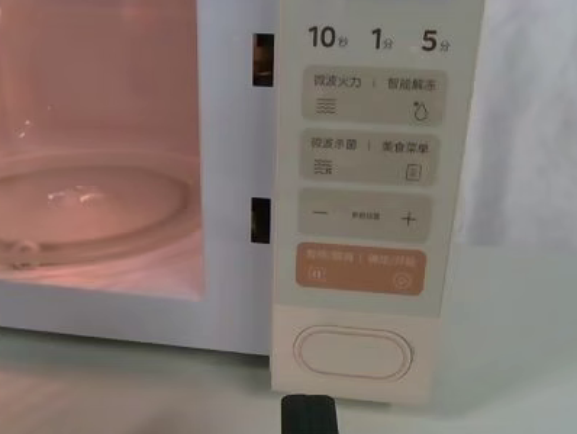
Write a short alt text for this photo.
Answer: A white microwave with its door open, showing a lit interior and a panel of controls with Chinese labels.
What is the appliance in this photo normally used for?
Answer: It is normally used for heating, cooking or defrosting food.
depth from camera for point (165,341)
Roughly is fine.
Answer: In camera coordinates, point (165,341) has a depth of 32 cm.
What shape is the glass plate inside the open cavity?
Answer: Round and flat
Now find how far point (528,60) is from point (238,305). Roughly is fine.
Answer: The Euclidean distance from point (238,305) to point (528,60) measures 40 cm.
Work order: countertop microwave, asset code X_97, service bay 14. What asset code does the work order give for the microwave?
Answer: X_97
How far is it from the cream pill-shaped button at (355,350) over to point (163,153)? Roughly is fine.
Answer: As the crow flies, the cream pill-shaped button at (355,350) to point (163,153) is 36 cm.
